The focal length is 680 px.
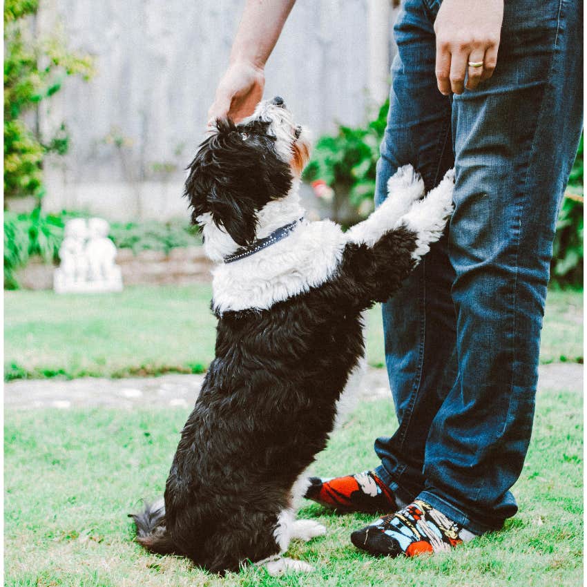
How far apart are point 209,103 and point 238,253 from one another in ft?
21.7

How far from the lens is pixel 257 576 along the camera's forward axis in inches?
73.7

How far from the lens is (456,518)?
80.7 inches

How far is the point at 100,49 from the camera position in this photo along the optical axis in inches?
320

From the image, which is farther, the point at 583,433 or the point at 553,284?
the point at 553,284

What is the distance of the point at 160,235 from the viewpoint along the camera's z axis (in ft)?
24.6

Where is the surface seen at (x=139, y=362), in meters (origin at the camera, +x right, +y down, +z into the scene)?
(-0.98, 0.44, 4.32)

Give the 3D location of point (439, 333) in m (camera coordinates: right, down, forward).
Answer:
(0.51, 0.14, 2.36)

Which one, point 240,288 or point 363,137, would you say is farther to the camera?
point 363,137

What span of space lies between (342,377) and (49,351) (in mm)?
2957

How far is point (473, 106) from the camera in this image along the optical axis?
6.22ft

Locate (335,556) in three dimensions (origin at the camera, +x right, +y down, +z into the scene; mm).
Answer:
(128, 791, 2027)

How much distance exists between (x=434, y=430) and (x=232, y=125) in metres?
1.21

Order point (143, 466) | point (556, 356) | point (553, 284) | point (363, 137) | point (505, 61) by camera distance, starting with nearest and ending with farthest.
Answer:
1. point (505, 61)
2. point (143, 466)
3. point (556, 356)
4. point (553, 284)
5. point (363, 137)

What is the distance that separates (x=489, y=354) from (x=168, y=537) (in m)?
1.11

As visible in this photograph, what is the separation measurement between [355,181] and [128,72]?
3076 mm

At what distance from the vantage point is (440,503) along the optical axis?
208 cm

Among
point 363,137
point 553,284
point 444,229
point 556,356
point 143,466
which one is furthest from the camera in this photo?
point 363,137

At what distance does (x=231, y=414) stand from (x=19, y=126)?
22.3 feet

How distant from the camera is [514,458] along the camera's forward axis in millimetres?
2000

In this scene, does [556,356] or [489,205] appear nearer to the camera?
[489,205]

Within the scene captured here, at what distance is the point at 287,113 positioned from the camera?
8.00 feet

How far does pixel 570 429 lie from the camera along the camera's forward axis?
307 cm
